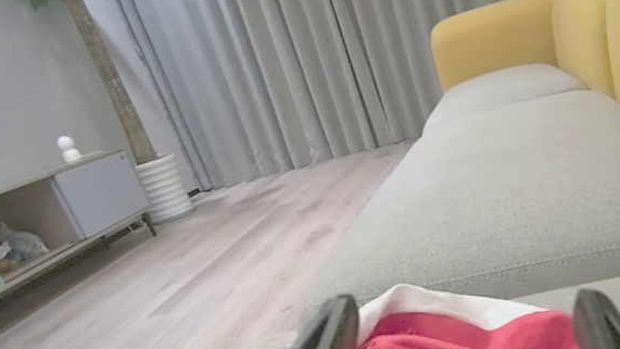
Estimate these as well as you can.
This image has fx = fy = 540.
Q1. what is distance of the spot at pixel (239, 123) to the camera
(in feet) Leave out the unit.
A1. 13.3

Q2. Check whether the spot at pixel (2, 200) lies at a greater depth than the spot at pixel (130, 153). Yes or no?
A2. no

Q3. Please give distance of the spot at pixel (271, 163) from the spot at pixel (303, 213). (in feet) Leave out the unit.
A3. 4.9

Q4. What's the range from the camera to the spot at pixel (303, 213) (feet)? Leave out the unit.
A4. 8.5

Q5. What depth would a depth sensor at the camera report for the spot at pixel (231, 333) (feet)? Leave out the unit.
A5. 5.0

